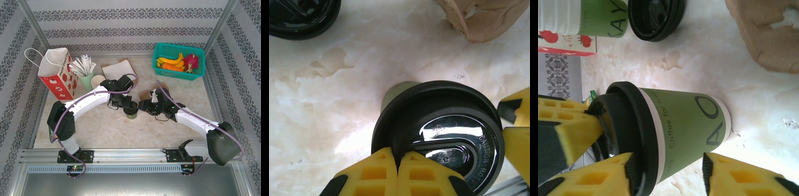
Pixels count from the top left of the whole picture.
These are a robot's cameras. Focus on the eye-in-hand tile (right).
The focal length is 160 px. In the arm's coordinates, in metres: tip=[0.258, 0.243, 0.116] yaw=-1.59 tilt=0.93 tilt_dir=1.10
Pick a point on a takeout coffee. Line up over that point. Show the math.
Takeout coffee: pixel (688, 122)
Spot straight below the gripper: (748, 128)
Error right in the picture ≈ -0.013 m
Error up in the picture ≈ 0.015 m
Picture right, in the arm's axes = (cos(yaw), sin(yaw)) = (cos(-1.59), sin(-1.59)) = (-0.019, -1.000)
Picture up, in the arm's axes = (-sin(yaw), cos(yaw)) = (1.000, -0.019)
Move = error right × picture right + error up × picture up = -0.013 × (-0.019, -1.000) + 0.015 × (1.000, -0.019) = (0.015, 0.013) m
Target = tip + move = (0.258, 0.243) + (0.015, 0.013) = (0.273, 0.256) m
Length of the move = √(0.015² + 0.013²) = 0.01985 m
Lined up already (within 0.02 m)? 0.01985 < 0.02, so yes
